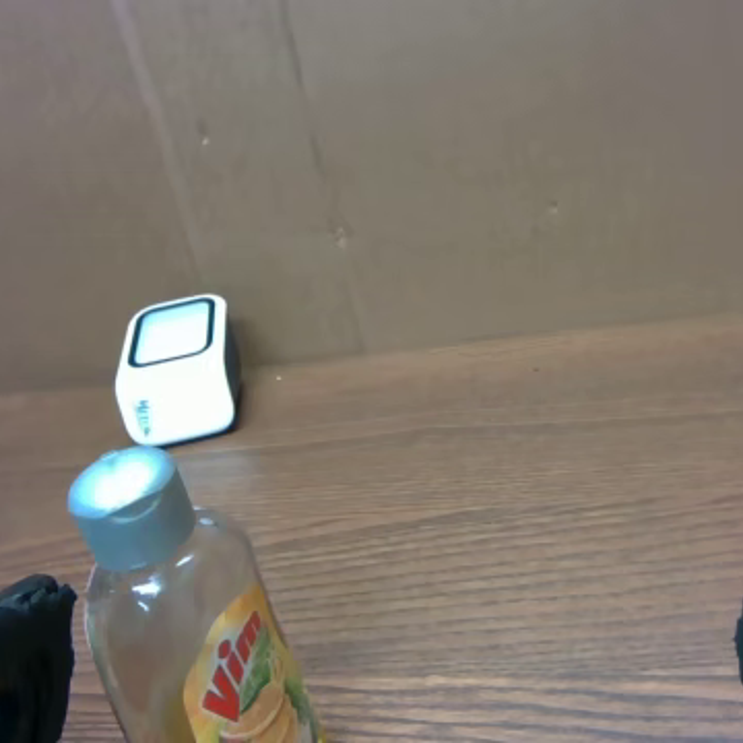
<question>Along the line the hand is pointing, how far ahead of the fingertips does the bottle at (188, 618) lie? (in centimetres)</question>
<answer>Along the tool axis, the bottle at (188, 618) sits beyond the tool tip by 7.8cm.</answer>
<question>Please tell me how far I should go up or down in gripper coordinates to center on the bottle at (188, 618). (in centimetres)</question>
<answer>The up/down offset of the bottle at (188, 618) from the tool axis, in the gripper's own frame, is 8.0cm down.</answer>
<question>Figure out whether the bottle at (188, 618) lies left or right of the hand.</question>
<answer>Relative to the end effector, the bottle at (188, 618) falls on the left.</answer>
